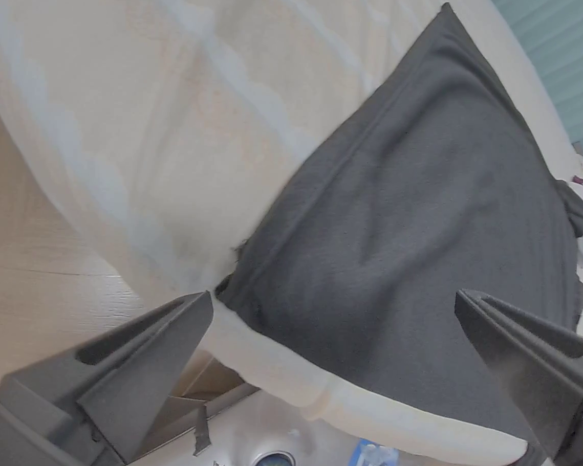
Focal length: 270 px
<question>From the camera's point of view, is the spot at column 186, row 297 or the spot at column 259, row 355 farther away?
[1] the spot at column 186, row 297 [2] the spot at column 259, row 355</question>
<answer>2</answer>
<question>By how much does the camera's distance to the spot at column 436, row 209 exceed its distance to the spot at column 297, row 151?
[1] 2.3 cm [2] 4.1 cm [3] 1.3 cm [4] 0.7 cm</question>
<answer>2</answer>
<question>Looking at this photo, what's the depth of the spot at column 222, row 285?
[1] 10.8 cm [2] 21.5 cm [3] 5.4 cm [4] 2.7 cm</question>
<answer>1</answer>
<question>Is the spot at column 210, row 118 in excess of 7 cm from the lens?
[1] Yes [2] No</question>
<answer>1</answer>
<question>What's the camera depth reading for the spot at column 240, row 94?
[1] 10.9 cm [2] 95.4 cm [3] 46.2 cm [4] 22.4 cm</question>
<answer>1</answer>
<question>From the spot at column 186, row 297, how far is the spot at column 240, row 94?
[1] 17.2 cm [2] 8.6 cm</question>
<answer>2</answer>
